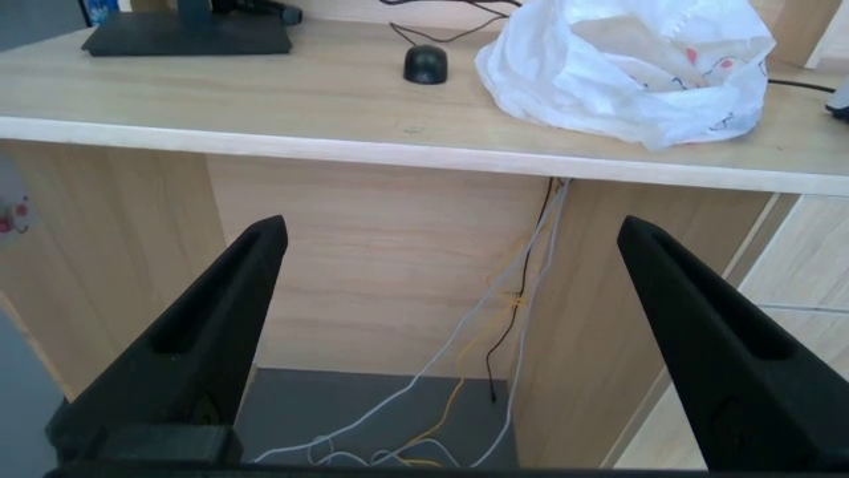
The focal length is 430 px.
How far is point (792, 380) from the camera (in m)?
0.075
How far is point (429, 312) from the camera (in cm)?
112.7
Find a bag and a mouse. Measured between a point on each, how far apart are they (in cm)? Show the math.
Bag: pixel (602, 81), depth ~ 32.9 cm
Mouse: pixel (426, 61), depth ~ 49.0 cm
Difference across the image ~ 15.8 cm
Depth difference = 49.0 - 32.9 = 16.1 cm
Total distance = sqrt(difference across the image**2 + depth difference**2) = sqrt(15.8**2 + 16.1**2) = 22.6 cm
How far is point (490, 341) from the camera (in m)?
1.167
